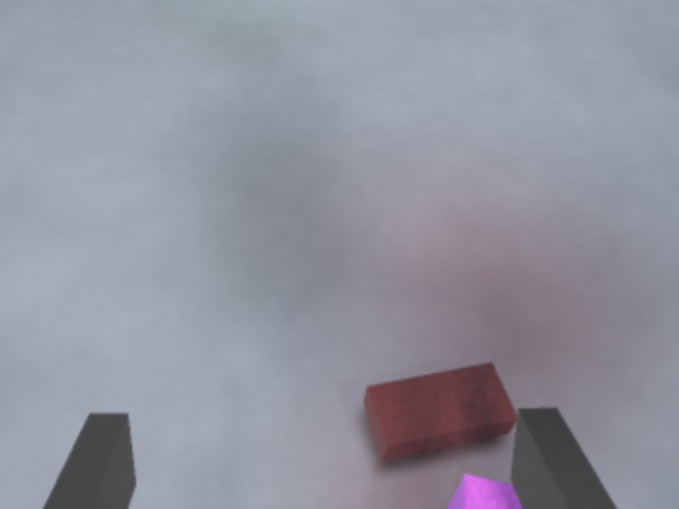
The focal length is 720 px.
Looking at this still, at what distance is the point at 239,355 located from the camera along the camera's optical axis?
1.110 feet

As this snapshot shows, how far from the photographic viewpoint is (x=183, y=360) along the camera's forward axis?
1.094 ft

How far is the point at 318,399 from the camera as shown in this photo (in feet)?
1.074

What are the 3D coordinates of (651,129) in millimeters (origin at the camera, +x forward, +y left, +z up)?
(477, -202, 81)

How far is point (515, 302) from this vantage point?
0.374 meters

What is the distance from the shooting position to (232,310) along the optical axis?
0.354 metres

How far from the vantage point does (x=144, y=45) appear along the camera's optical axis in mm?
489

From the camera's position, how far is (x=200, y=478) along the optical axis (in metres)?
0.298

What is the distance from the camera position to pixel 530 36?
0.537 m

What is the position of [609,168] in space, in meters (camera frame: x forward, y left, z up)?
(0.448, -0.164, 0.052)

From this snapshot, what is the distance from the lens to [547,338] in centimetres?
36.2
